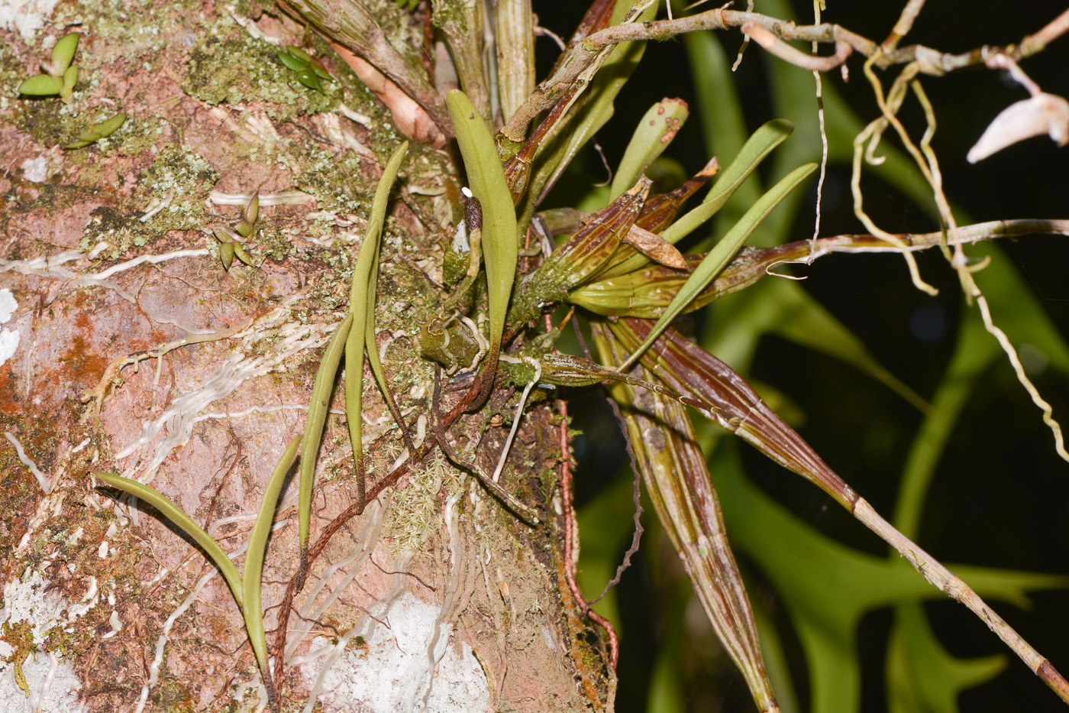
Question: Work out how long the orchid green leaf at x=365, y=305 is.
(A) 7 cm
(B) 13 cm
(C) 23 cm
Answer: (A) 7 cm

